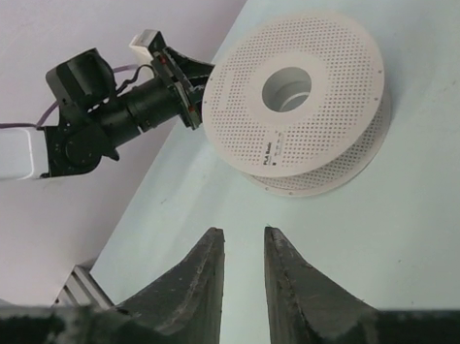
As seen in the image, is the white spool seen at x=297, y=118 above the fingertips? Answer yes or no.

Yes.

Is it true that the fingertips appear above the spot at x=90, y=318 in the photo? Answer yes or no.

Yes.

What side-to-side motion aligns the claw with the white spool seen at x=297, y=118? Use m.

0.055 m to the right, more or less.

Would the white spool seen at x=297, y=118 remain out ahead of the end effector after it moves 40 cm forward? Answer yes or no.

No.

